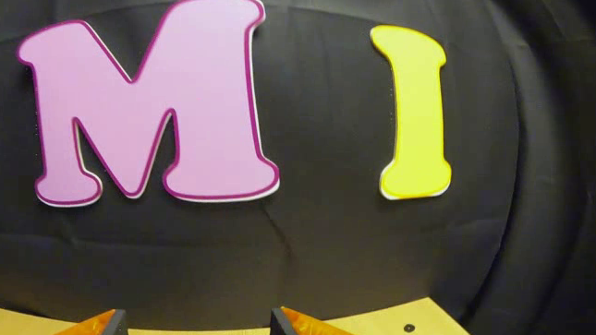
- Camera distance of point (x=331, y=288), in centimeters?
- About 49.3 cm from the camera.
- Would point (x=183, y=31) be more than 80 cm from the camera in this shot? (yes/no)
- No.
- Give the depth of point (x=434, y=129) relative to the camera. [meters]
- Point (x=434, y=129) sits about 0.449 m away.
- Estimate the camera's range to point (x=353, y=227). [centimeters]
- Roughly 45.9 cm.
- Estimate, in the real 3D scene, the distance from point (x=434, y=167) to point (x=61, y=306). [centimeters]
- I'd say 74.6 cm.
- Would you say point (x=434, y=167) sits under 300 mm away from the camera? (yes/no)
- No.
